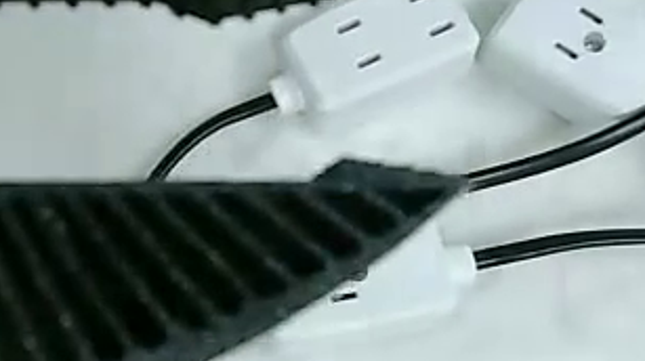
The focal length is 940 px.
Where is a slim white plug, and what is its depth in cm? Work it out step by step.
Location: (570, 49)
Endpoints: (553, 110), (618, 5)
Size in the image = √((618 - 553)² + (110 - 5)²) = 123 px
True size ≈ 3.4 cm
Distance from the camera = focal length × true size / size in the image = 940 × 3.4 / 123 = 26.0 cm
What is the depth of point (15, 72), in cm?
27.8
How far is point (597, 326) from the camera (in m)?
0.253
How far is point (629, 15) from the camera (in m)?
0.261
